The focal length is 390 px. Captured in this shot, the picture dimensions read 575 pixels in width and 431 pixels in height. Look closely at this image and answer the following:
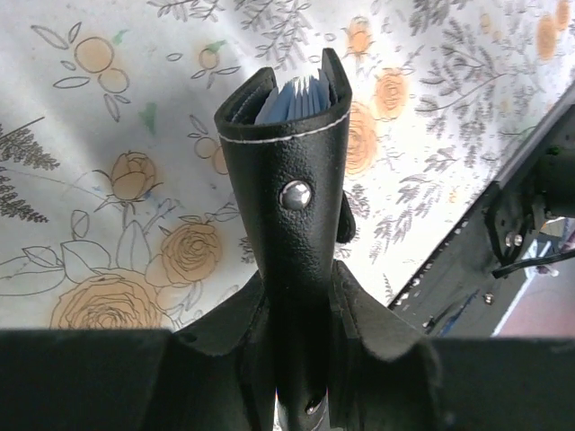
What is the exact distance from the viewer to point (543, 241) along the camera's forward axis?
372 mm

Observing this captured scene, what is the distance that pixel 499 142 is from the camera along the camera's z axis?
1.011ft

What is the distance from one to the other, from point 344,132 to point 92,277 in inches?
4.49

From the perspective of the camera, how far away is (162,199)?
6.24 inches

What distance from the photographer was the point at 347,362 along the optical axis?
0.08 metres

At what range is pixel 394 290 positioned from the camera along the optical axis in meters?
0.25

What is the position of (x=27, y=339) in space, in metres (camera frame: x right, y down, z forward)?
(-0.022, 0.011, 0.034)

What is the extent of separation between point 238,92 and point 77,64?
0.08m

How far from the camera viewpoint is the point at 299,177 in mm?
78

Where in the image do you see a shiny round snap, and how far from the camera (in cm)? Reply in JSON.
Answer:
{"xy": [292, 196], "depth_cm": 8.0}

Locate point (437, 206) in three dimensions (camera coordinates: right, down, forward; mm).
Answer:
(106, -6, 268)

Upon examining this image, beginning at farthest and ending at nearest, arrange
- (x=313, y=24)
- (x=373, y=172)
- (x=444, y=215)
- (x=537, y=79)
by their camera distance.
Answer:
(x=537, y=79)
(x=444, y=215)
(x=373, y=172)
(x=313, y=24)

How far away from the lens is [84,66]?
13.8 cm

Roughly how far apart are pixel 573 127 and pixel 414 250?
0.840 ft

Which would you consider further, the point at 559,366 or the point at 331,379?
the point at 331,379

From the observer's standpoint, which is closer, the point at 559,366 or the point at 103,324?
the point at 559,366

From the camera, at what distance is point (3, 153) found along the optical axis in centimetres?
12.9

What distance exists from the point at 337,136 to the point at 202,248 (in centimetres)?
10.6
